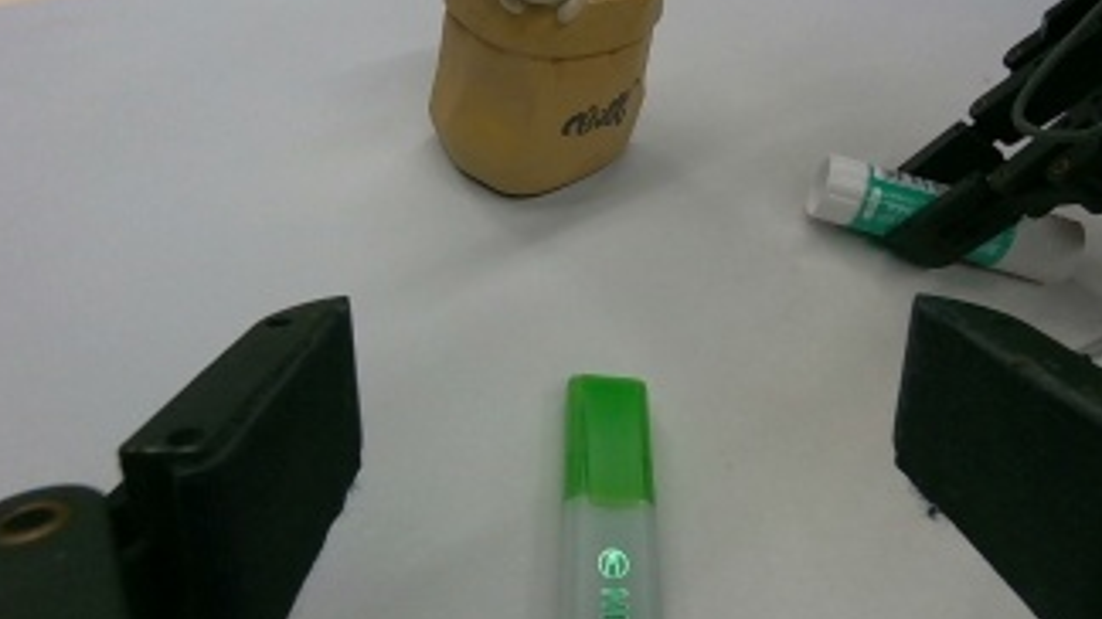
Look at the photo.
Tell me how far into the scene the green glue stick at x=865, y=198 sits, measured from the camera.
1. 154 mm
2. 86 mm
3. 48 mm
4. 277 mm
4
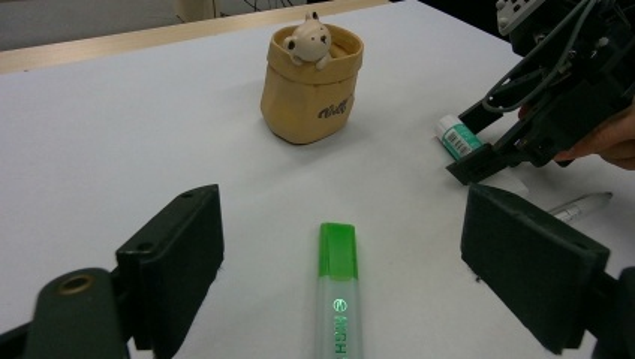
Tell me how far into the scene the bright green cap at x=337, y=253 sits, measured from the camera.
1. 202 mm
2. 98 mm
1
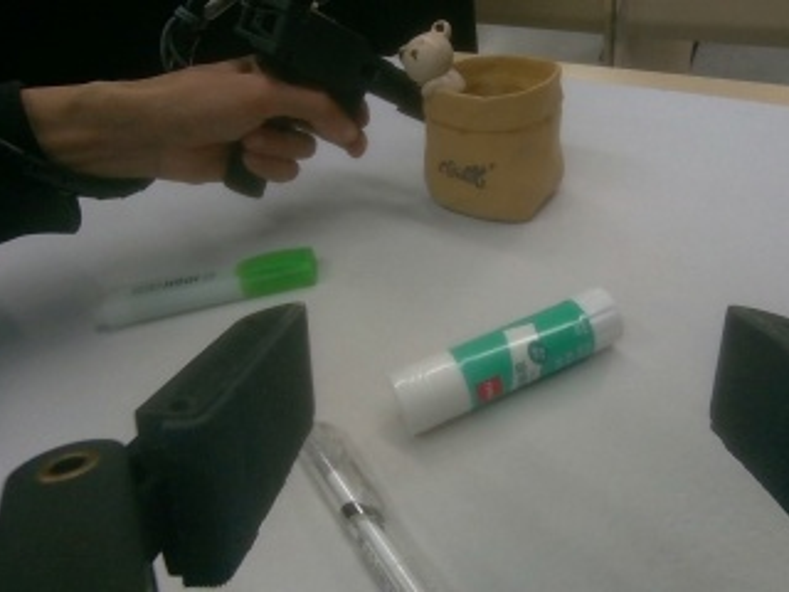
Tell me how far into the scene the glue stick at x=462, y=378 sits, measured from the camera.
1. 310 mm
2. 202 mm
2
